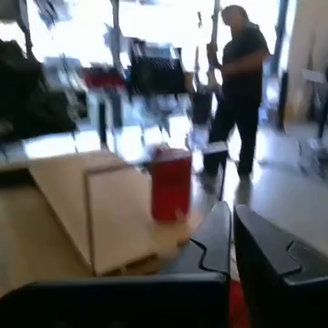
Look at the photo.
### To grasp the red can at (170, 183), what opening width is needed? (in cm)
around 5.7 centimeters

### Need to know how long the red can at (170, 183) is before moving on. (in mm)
around 118 millimeters

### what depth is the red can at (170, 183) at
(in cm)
around 43.4 centimeters

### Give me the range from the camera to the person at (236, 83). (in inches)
around 90.0 inches

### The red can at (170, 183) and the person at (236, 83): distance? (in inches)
around 78.0 inches

